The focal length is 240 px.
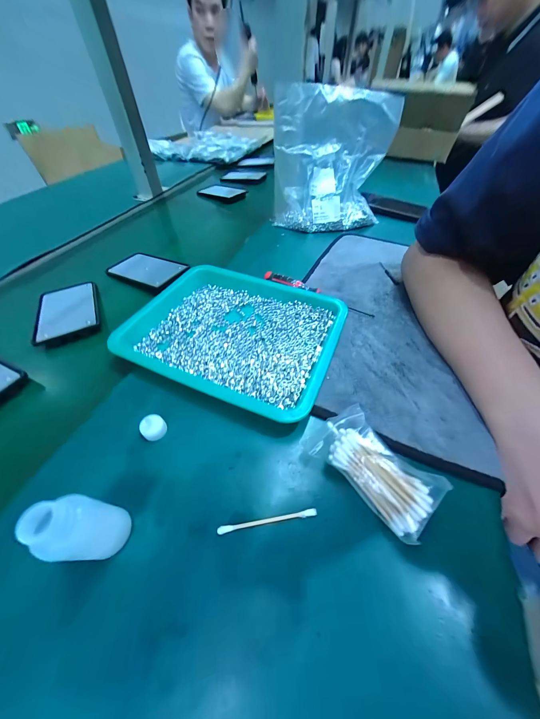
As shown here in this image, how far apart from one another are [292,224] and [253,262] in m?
0.11

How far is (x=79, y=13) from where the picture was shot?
38.0cm

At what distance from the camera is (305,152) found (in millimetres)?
412

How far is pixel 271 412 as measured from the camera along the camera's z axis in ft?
0.67

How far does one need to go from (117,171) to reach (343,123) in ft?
2.18

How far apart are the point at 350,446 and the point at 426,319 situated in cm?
23.2

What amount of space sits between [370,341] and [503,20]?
1450 mm

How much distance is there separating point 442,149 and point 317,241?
636mm

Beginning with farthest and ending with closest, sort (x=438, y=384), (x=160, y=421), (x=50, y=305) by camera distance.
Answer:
(x=50, y=305) → (x=438, y=384) → (x=160, y=421)

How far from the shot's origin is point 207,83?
113.2 cm

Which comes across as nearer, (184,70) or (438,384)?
(438,384)

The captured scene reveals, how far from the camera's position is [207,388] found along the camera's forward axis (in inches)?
8.64

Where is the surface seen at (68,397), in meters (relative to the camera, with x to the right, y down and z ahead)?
(-0.219, 0.041, 0.266)

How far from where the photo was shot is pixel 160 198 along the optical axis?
587mm

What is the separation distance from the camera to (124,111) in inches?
17.85

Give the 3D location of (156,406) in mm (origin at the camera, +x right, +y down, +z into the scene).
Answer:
(-107, 45, 232)

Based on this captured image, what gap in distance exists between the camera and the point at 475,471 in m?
0.20

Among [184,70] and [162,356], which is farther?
[184,70]

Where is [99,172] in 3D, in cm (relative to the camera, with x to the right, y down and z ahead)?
(-49.5, -54.5, 71.1)

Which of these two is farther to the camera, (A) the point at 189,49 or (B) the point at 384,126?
(A) the point at 189,49

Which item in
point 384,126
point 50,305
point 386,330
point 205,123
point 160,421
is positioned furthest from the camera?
point 205,123

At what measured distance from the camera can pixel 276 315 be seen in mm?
305

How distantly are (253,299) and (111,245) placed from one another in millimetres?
356
